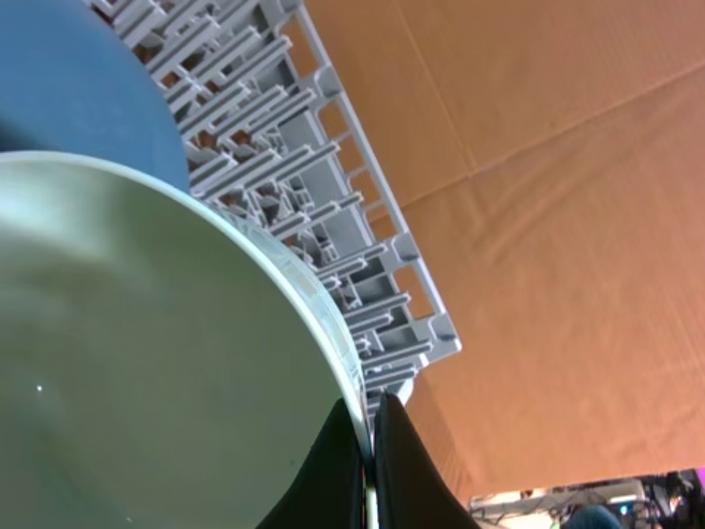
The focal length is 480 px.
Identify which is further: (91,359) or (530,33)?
(530,33)

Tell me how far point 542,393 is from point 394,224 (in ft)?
0.950

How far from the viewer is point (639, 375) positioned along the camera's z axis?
53.1cm

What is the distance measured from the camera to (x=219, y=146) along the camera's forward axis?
0.430 meters

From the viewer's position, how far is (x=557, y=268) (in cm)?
54.3

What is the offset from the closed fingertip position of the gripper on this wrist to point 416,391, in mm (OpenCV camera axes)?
(83, 131, 525)

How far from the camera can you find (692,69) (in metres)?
0.443

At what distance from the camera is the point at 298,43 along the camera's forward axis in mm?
500

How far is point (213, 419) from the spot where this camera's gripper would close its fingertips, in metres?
0.062

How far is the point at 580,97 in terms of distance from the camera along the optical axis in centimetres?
48.8

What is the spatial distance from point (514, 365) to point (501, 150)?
0.264 meters

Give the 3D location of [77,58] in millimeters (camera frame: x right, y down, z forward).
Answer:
(-128, -96, 220)

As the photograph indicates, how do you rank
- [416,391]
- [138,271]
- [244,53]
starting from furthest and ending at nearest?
[416,391], [244,53], [138,271]

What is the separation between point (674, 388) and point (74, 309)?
1.943 feet

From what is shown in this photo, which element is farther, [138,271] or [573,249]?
[573,249]

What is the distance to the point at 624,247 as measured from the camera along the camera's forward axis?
50.6 cm

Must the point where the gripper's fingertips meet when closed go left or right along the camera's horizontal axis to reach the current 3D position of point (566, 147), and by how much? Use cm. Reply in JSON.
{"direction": "right", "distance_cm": 22.9}

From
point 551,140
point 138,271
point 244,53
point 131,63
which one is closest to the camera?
point 138,271

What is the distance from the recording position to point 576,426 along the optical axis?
1.899 ft

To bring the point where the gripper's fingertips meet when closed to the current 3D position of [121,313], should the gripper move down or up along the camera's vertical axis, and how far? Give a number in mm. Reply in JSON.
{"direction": "up", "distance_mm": 20}

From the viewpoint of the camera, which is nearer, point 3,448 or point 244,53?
point 3,448

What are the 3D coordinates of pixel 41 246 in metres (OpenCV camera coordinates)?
(-0.081, -0.005, 0.125)

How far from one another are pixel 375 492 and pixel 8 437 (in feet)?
0.398

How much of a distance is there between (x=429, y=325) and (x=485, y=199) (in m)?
0.165

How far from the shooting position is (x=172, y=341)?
0.138 metres

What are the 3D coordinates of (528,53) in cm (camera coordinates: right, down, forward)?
(18.6, -22.3, 49.8)
